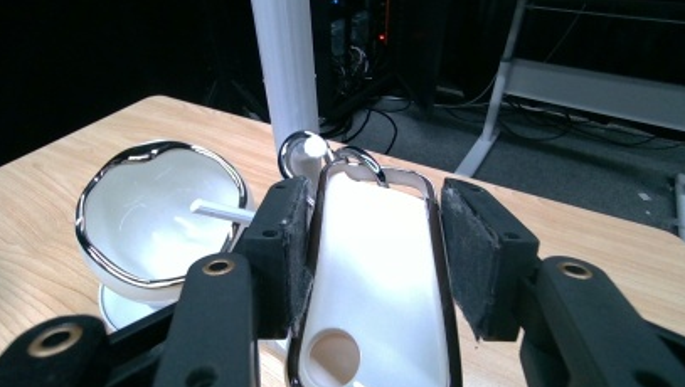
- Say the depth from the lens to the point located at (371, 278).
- 8.4 cm
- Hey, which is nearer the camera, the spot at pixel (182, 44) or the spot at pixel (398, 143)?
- the spot at pixel (182, 44)
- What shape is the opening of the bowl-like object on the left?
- Roughly round
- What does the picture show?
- A black gripper is around a white, silver-rimmed object above a wooden table, with a white, silver-rimmed bowl-like object to the left and cables on the floor behind.
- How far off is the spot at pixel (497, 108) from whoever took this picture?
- 156.2 cm
